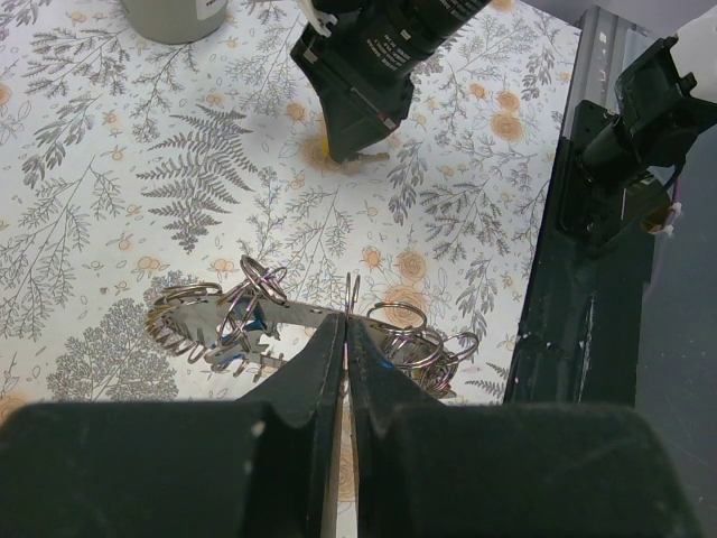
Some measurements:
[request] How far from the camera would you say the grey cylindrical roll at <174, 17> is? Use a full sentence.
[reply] In camera coordinates, the grey cylindrical roll at <174, 17> has a depth of 421 mm.
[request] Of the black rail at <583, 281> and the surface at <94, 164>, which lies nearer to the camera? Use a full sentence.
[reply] Between the black rail at <583, 281> and the surface at <94, 164>, the one that comes first in depth is the surface at <94, 164>.
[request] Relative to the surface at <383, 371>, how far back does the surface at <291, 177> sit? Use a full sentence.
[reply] Measured from the camera, the surface at <291, 177> sits behind the surface at <383, 371> by 323 mm.
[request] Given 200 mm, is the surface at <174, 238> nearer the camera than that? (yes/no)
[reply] no
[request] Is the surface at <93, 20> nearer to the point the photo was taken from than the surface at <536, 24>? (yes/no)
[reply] yes
